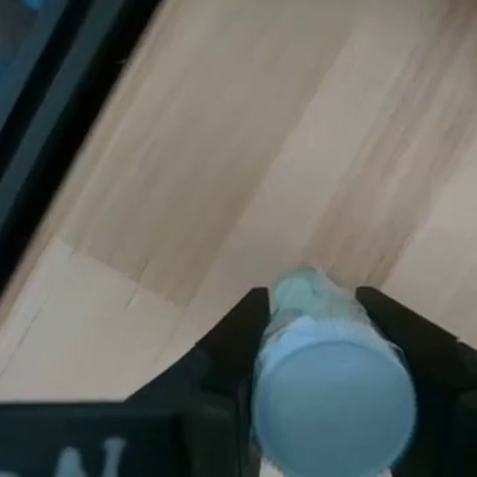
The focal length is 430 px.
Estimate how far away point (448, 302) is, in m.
0.128
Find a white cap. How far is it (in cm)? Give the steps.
Location: (334, 392)
Edges: (253, 396), (415, 396)
Apparent span = 415 - 253 = 162 px
Actual span: about 2.5 cm
Depth = focal length * actual span / apparent span = 430 * 2.5 / 162 = 6.6 cm
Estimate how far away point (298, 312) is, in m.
0.079
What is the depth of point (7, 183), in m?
0.122
